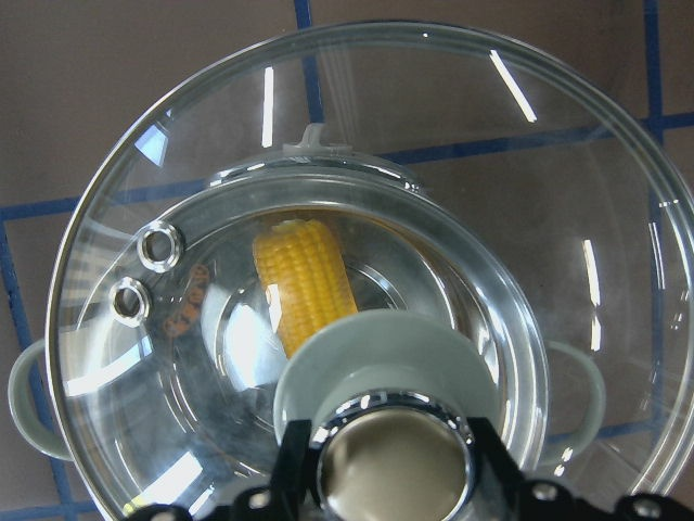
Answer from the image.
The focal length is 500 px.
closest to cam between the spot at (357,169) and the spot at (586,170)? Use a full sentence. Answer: Between the spot at (357,169) and the spot at (586,170), the one more in the foreground is the spot at (357,169).
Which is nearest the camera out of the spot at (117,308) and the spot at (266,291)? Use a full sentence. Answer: Of the spot at (117,308) and the spot at (266,291), the camera is closer to the spot at (117,308).
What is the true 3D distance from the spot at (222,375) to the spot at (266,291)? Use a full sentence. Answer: Taking depth into account, the spot at (222,375) and the spot at (266,291) are 5.1 cm apart.
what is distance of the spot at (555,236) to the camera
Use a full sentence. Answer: From where the picture was taken, the spot at (555,236) is about 37.2 cm away.
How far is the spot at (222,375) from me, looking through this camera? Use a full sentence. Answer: In this image, the depth of the spot at (222,375) is roughly 27.4 cm.
